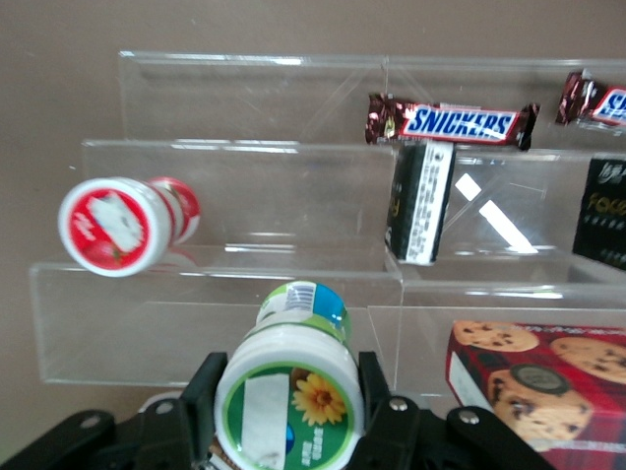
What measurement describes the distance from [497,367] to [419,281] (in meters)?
0.075

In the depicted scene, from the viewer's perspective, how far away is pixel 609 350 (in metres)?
0.199

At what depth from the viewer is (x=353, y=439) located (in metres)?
0.125

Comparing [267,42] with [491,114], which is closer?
[491,114]

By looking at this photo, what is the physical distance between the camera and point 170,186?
0.268 m

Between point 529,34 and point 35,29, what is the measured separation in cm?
45.3

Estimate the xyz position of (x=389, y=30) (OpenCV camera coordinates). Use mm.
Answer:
(70, -188, 344)

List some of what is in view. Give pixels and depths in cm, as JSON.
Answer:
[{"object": "green gum", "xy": [290, 407], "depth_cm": 12.6}]

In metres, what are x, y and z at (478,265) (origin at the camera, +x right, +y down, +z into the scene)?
(0.158, 0.029, 0.359)

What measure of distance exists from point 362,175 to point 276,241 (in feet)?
0.349

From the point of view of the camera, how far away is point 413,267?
0.252 m

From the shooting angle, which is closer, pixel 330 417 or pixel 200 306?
pixel 330 417

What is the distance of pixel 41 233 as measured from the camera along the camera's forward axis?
1.252 ft

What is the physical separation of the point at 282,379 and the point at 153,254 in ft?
0.400

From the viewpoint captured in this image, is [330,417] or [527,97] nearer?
[330,417]

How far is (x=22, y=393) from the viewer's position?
41.2 centimetres

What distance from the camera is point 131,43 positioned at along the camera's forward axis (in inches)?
13.78

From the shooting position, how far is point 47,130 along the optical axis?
364 millimetres
